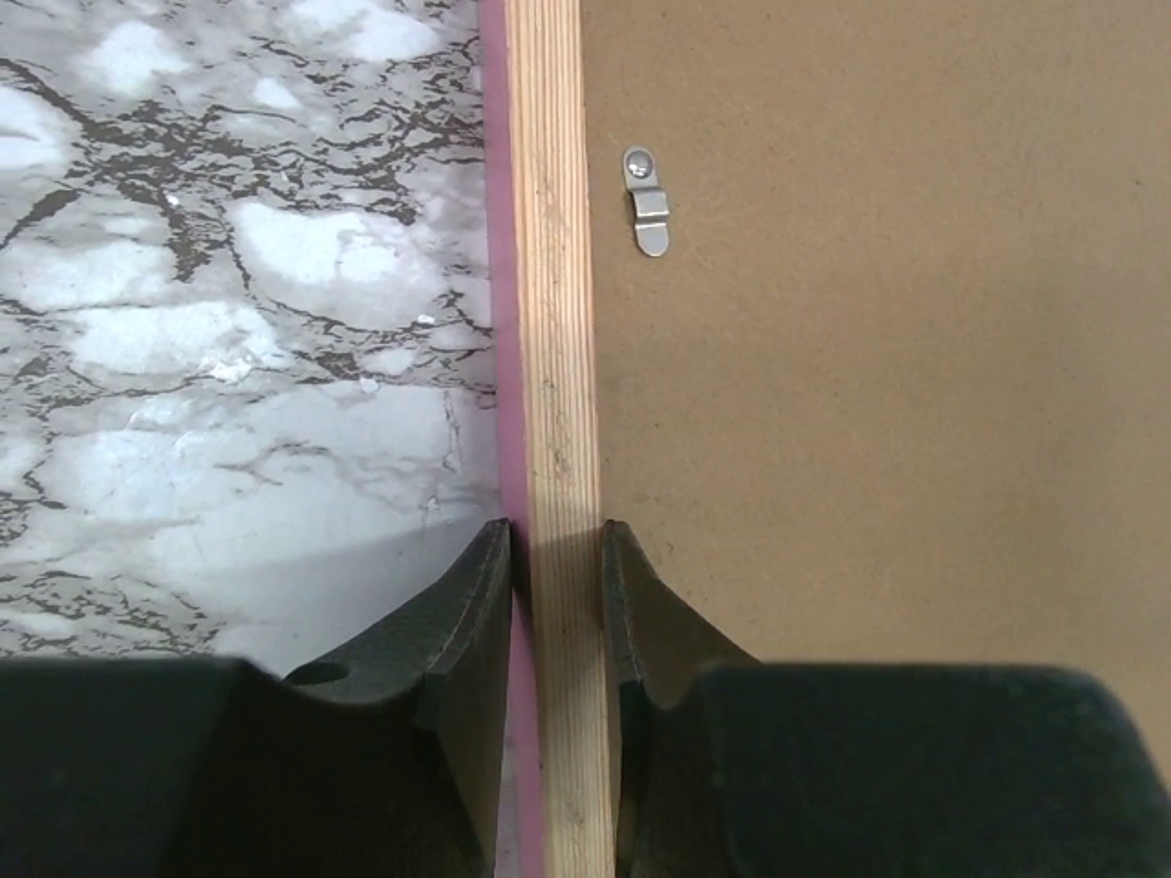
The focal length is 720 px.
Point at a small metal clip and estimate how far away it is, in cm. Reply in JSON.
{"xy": [641, 172], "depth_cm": 15.5}
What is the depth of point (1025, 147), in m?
0.198
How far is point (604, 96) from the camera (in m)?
0.151
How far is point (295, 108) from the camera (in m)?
0.136
